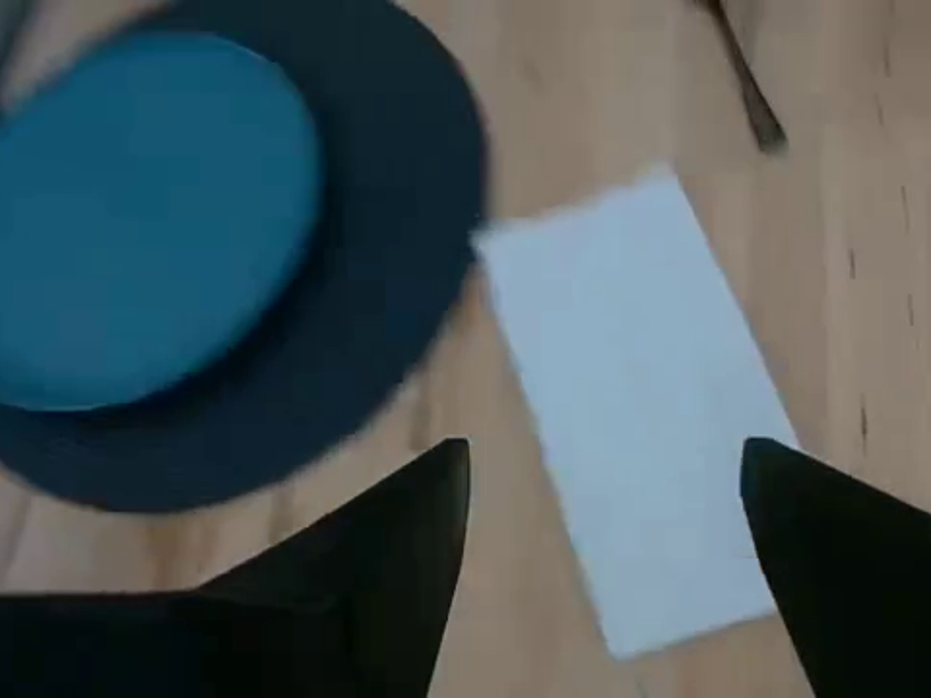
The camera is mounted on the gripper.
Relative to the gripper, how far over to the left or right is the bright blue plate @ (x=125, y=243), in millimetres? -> left 282
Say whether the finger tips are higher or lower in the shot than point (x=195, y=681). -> Higher
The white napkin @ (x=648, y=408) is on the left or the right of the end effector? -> right
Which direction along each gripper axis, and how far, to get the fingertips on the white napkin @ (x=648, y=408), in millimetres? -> right 43, down 87 and forward 204
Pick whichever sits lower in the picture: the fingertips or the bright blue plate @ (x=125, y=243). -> The fingertips
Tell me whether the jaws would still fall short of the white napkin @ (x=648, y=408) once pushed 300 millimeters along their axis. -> No
